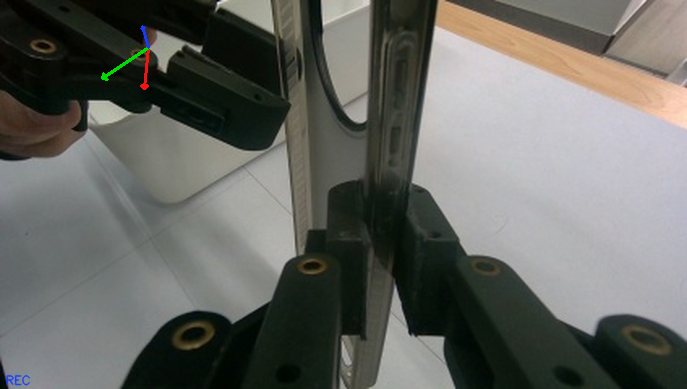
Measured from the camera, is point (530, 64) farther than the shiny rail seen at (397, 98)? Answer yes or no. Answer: yes
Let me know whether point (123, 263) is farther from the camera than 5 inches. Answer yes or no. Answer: yes
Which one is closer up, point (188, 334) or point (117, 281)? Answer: point (188, 334)
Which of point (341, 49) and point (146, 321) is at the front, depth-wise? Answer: point (146, 321)
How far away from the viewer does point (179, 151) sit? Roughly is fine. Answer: 10 inches
